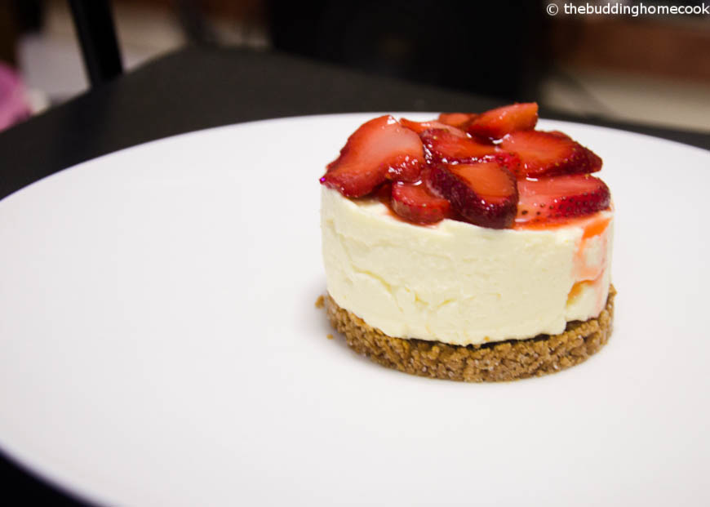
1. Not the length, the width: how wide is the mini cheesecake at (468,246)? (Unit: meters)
Around 0.082 m, I'd say.
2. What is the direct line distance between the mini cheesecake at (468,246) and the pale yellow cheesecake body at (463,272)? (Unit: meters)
0.008 m or so.
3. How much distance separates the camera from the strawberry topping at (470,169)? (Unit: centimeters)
Roughly 31.6 cm from the viewpoint.
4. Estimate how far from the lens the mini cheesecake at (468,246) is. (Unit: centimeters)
The depth is 31.2 cm.
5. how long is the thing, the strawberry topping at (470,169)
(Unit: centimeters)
Roughly 7.5 cm.
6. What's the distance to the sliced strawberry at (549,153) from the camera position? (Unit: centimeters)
Estimated at 33.3 cm.
